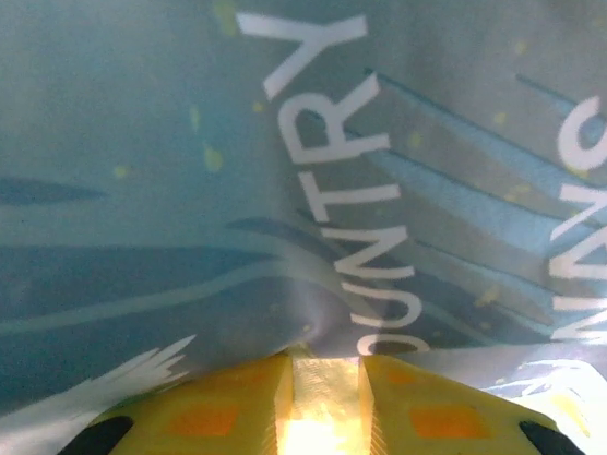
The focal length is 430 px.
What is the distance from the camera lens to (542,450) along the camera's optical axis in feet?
0.183

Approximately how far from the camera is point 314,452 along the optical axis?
0.327ft

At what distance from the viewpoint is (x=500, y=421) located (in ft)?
0.205

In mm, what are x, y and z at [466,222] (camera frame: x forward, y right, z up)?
(67, 26, 1)

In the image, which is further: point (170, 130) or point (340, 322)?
point (340, 322)

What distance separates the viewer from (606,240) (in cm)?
7.3

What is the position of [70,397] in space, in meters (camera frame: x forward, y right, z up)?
(0.068, -0.037, -0.027)

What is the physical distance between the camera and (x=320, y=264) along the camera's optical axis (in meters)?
0.073

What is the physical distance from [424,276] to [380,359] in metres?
0.021

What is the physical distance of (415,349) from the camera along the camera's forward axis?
3.44 inches

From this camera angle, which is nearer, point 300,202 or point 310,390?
point 300,202

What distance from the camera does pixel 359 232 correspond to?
6.8 centimetres

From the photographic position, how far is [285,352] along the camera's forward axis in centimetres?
8.8

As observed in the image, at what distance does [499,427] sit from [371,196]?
38 mm

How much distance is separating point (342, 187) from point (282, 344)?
0.116 ft

